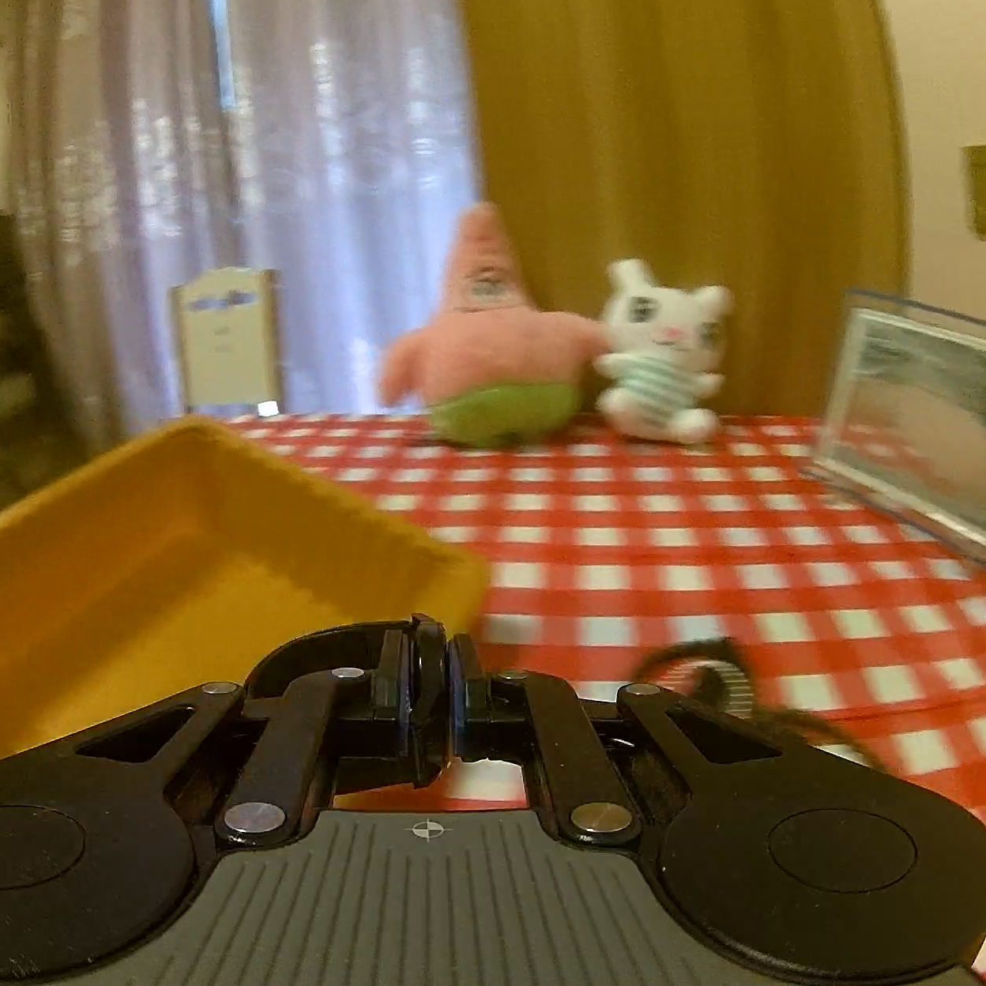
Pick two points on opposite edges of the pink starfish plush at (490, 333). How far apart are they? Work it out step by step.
True size: about 15.7 cm
Opposite edges: (440, 306), (578, 382)
Size in the image = sqrt((578 - 440)^2 + (382 - 306)^2) = 158 px
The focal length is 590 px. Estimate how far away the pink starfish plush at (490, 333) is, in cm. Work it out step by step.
Depth = focal length * true size / size in the image = 590 * 15.7 / 158 = 58.6 cm
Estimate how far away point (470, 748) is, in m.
0.088
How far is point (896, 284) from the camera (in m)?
0.487
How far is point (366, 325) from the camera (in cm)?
154.8
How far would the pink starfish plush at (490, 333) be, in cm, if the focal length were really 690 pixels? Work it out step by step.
Depth = focal length * true size / size in the image = 690 * 15.7 / 158 = 68.6 cm
